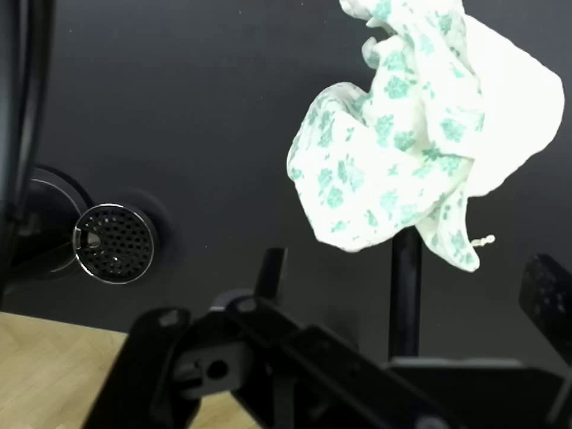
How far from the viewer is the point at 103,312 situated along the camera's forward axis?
548 mm

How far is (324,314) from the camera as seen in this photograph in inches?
20.48

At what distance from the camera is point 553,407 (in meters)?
0.070

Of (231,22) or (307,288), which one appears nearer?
(231,22)

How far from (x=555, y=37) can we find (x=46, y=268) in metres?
0.577

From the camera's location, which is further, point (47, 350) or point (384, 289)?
point (47, 350)

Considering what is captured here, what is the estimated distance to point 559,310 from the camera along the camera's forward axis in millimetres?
129

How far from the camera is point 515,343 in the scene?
507mm

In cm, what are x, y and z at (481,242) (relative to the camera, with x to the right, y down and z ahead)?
(22.2, 3.2, 48.1)

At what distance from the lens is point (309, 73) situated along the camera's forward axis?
1.518ft

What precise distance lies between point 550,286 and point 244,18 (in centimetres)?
41.5

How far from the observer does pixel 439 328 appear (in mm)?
512

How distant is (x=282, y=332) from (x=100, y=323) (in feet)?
1.687

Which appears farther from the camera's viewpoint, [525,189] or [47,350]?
[47,350]

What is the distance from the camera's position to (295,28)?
455 millimetres

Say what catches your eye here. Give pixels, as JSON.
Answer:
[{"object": "cloth", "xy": [370, 179]}]

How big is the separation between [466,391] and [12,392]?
1732 mm

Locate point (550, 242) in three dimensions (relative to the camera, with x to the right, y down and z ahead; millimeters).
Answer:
(303, 33, 477)
